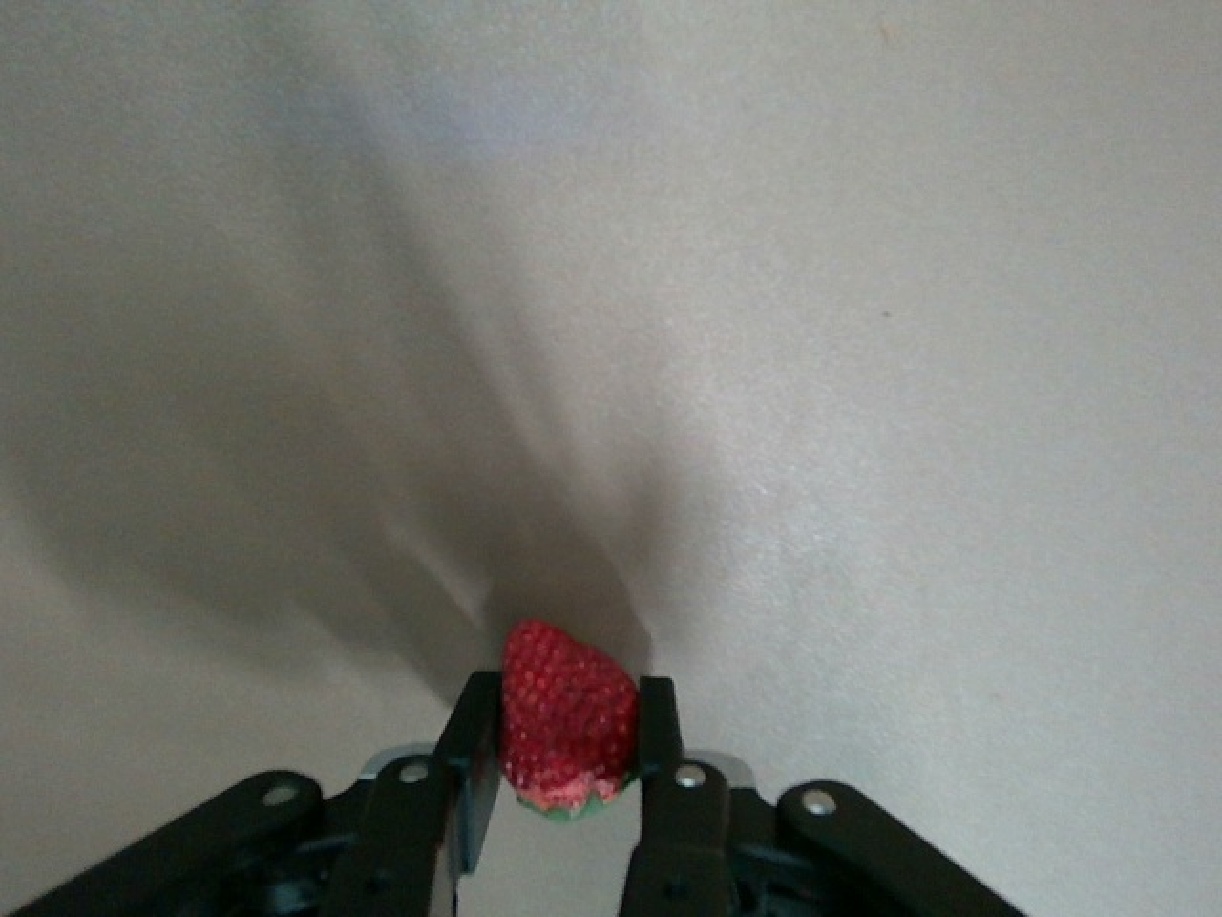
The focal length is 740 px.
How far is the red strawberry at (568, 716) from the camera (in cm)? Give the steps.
Real size ≈ 3.3 cm
Edges: (566, 816), (571, 639)
Apparent size = √((571 - 566)² + (816 - 639)²) = 177 px
Depth = focal length · real size / apparent size = 740 · 3.3 / 177 = 13.8 cm
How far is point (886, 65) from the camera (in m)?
0.127
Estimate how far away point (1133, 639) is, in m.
0.168
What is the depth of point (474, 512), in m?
0.148
